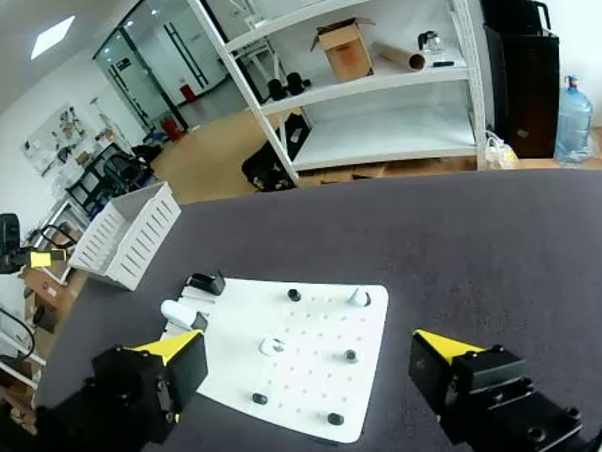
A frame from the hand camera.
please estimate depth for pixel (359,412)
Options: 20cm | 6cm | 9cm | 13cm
20cm
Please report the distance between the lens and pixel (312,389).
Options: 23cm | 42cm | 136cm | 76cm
23cm
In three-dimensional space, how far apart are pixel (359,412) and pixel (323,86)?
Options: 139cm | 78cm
139cm
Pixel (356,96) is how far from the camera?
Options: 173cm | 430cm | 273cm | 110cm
173cm
